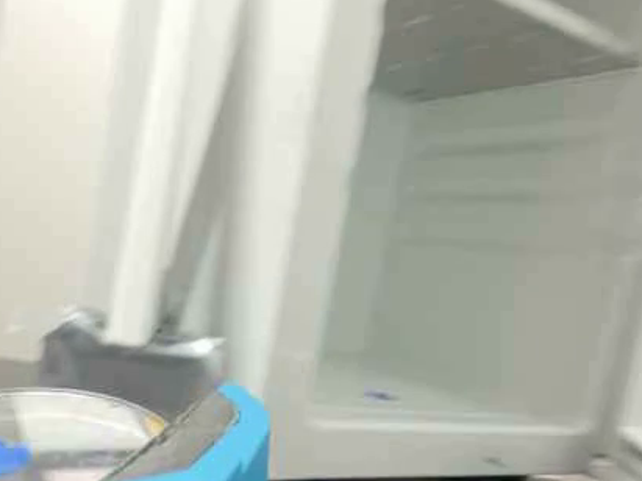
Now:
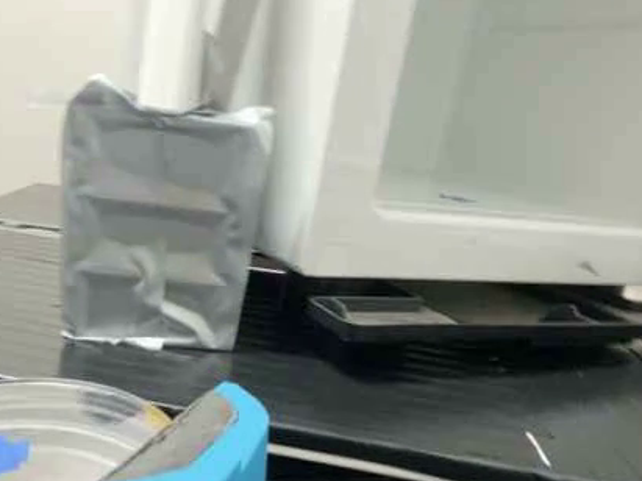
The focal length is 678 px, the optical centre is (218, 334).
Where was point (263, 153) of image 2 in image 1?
[212, 378]
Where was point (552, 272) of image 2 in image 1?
[465, 467]
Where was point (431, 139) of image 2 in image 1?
[359, 328]
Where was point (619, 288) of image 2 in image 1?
[524, 477]
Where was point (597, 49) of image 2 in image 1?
[490, 266]
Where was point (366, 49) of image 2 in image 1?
[295, 295]
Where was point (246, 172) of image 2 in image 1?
[197, 393]
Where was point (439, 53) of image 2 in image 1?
[361, 258]
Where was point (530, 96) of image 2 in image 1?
[439, 299]
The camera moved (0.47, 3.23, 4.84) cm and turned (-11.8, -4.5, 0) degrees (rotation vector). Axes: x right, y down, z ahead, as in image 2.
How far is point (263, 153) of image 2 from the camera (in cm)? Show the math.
Same point in image 1: (212, 378)
Lens distortion: small
With the camera's turn undone = (212, 378) rotated by (11.8, 4.5, 0) degrees = (266, 238)
Shift in y = 238 − 153 = 85 px
Pixels from centre = 238 − 334 = -96 px
Depth = (focal length × move down − pixels from centre × move ahead) ÷ shift = (678 × 3.23 − (-96) × 4.84) ÷ 85 = (2189.94 − (-464.64)) ÷ 85 = 2654.58 ÷ 85 = 31.2 cm
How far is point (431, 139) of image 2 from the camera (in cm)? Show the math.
Same point in image 1: (359, 328)
Lens distortion: small
With the camera's turn undone = (359, 328) rotated by (11.8, 4.5, 0) degrees = (420, 184)
Shift in y = 184 − 139 = 45 px
Pixels from centre = 184 − 334 = -150 px
Depth = (focal length × move down − pixels from centre × move ahead) ÷ shift = (678 × 3.23 − (-150) × 4.84) ÷ 45 = (2189.94 − (-726)) ÷ 45 = 2915.94 ÷ 45 = 64.8 cm
